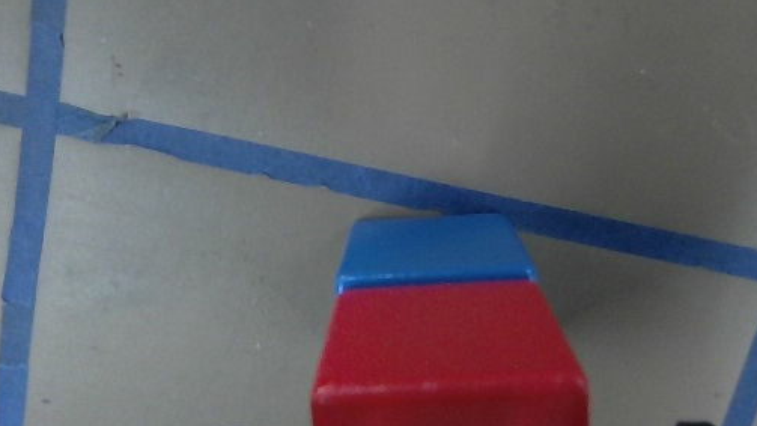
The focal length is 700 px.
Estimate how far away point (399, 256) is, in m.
0.181
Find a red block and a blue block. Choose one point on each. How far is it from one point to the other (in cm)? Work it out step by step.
Red block: pixel (450, 399), depth ≈ 12.7 cm
Blue block: pixel (459, 249), depth ≈ 18.4 cm
Gap in the image plane ≈ 2.3 cm
Depth gap = 18.4 - 12.7 = 5.7 cm
Total distance = sqrt(gap in the image plane^2 + depth gap^2) = sqrt(2.3^2 + 5.7^2) = 6.1 cm
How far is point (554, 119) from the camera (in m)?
0.209
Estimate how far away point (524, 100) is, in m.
0.207
